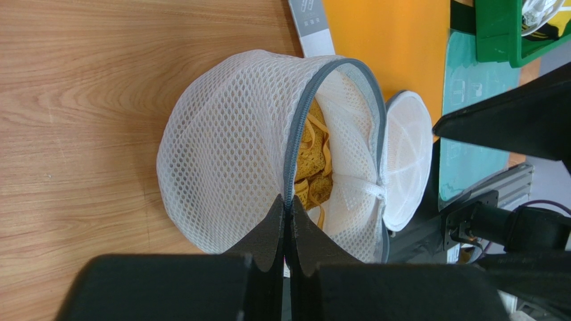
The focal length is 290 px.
What depth would a depth sensor at the camera report for the point at x=115, y=287?
(1) 0.031m
(2) 0.101m
(3) 0.017m
(4) 0.056m
Answer:
1
Checking: how far is the point at x=491, y=227 from my camera right now?
(1) 1.007m
(2) 0.485m
(3) 0.234m
Answer:
2
Estimate depth: the point at x=479, y=34.
(1) 0.240m
(2) 0.442m
Answer:
2
